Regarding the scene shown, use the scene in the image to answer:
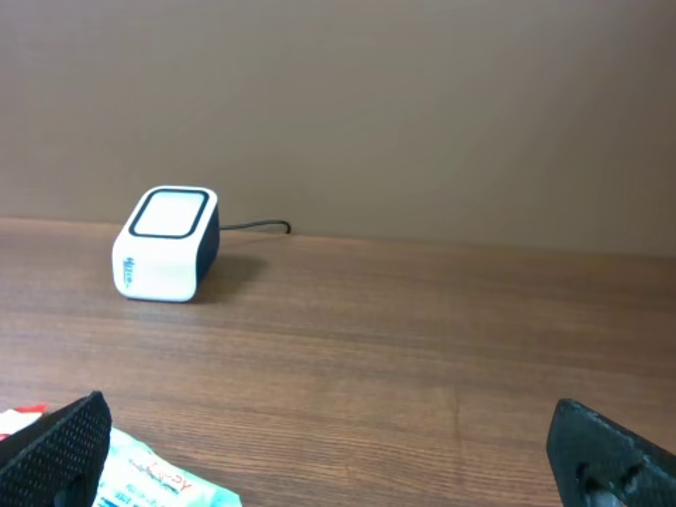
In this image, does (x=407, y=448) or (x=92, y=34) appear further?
(x=92, y=34)

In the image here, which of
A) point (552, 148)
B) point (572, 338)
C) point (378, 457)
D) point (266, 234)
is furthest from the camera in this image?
point (266, 234)

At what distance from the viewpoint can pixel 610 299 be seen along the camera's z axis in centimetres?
50.6

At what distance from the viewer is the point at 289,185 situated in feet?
2.01

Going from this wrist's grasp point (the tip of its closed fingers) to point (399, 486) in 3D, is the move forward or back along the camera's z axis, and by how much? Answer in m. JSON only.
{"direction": "forward", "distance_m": 0.194}

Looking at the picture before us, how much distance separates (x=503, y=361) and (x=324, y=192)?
31.9 centimetres

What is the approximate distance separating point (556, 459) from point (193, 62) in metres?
0.58

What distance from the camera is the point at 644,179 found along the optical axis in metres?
0.57

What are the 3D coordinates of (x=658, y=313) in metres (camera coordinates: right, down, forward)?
(0.339, 0.063, 0.485)

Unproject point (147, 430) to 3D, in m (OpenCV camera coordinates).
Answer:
(-0.136, 0.126, 0.322)

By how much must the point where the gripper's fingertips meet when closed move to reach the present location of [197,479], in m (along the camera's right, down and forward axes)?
(-0.077, 0.093, 0.160)

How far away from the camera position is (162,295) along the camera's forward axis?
0.47 m

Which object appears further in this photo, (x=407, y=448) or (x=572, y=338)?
(x=572, y=338)

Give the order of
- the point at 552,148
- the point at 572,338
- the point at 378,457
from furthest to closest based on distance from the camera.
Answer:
1. the point at 552,148
2. the point at 572,338
3. the point at 378,457

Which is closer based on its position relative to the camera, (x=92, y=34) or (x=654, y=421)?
(x=654, y=421)

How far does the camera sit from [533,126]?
0.55 metres

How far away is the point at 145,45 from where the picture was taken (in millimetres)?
549

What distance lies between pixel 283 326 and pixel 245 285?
92 mm

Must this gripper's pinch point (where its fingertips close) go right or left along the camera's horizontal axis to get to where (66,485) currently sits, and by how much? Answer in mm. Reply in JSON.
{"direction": "left", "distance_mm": 47}

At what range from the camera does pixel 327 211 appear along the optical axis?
625 millimetres

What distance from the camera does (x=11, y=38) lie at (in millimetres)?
558

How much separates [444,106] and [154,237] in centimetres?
36.5

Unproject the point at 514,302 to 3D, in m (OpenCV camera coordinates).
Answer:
(0.191, 0.052, 0.497)

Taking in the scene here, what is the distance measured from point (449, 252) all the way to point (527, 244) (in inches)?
4.39

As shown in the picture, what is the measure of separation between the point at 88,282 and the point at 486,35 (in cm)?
52.7

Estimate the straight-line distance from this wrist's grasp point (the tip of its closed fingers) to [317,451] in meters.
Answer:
0.24

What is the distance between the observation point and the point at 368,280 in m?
0.53
